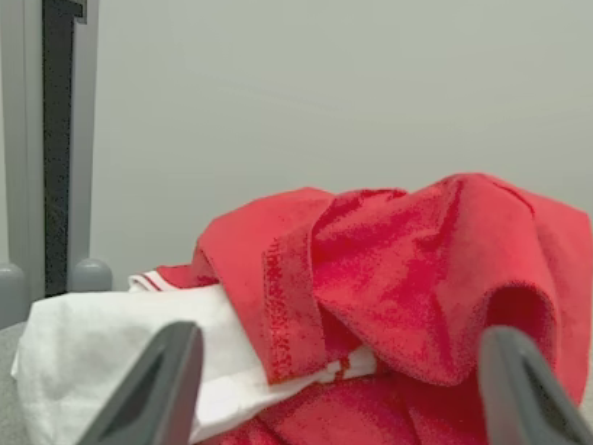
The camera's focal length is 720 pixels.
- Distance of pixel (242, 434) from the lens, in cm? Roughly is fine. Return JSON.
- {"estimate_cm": 22}
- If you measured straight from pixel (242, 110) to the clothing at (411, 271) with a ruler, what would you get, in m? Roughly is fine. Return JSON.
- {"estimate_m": 0.53}
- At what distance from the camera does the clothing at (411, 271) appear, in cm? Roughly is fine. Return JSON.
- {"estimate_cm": 21}
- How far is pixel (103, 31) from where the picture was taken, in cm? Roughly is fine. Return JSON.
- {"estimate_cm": 65}
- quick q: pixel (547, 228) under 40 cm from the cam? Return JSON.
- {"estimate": true}
